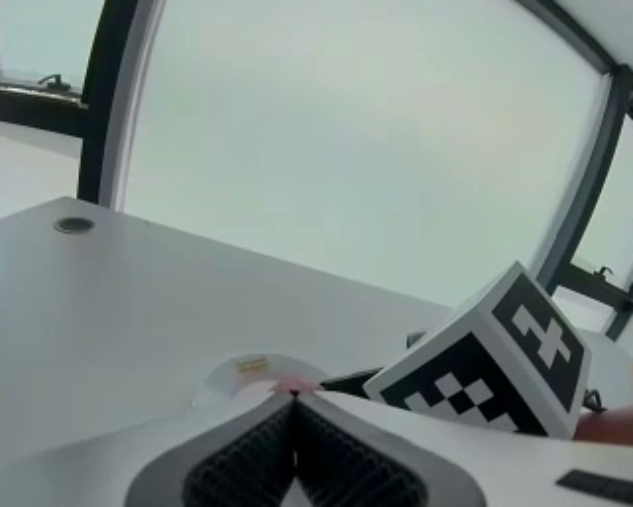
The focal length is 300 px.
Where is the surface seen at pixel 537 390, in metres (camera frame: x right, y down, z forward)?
(0.077, 0.048, 0.087)

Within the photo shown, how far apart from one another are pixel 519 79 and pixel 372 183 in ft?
2.12

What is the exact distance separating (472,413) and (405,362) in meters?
0.03

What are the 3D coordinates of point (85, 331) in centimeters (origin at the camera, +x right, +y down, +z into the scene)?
(-22.1, 7.8, 23.6)

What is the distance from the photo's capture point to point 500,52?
0.78 m

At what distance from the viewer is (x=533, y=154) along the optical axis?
92.7cm

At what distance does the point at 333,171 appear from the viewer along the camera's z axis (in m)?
0.86

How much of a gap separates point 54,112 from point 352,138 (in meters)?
0.89

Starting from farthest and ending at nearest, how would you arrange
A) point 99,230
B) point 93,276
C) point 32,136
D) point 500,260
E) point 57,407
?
point 500,260, point 32,136, point 99,230, point 93,276, point 57,407

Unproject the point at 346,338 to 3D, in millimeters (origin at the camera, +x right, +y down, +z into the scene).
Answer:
(41, 115, 392)

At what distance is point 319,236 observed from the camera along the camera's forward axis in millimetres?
934

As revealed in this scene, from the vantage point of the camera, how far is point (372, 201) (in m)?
0.91

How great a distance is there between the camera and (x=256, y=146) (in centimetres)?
80.6

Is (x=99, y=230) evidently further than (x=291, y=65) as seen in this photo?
No

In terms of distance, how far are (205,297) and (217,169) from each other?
564 mm

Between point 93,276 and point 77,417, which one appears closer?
point 77,417

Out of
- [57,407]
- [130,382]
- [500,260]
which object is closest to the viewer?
[57,407]

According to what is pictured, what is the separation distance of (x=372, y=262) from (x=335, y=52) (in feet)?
2.17

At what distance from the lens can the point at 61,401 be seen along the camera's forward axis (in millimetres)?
167

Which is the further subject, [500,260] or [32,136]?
[500,260]

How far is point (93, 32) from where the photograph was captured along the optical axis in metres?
0.69

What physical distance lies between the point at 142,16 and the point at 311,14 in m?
0.47

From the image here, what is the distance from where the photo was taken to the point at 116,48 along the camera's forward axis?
576 mm
